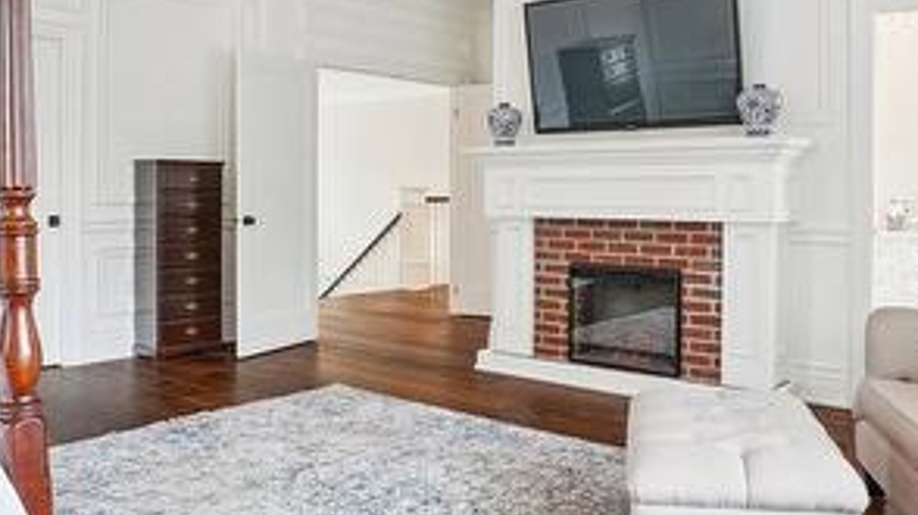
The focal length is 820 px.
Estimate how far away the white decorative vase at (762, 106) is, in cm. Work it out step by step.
Opposite edges: (759, 82), (759, 136)
Physical span ~ 26.8 cm
Span in pixels = 136 - 82 = 54 px
Distance = focal length * physical span / span in pixels = 820 * 26.8 / 54 = 407.0 cm
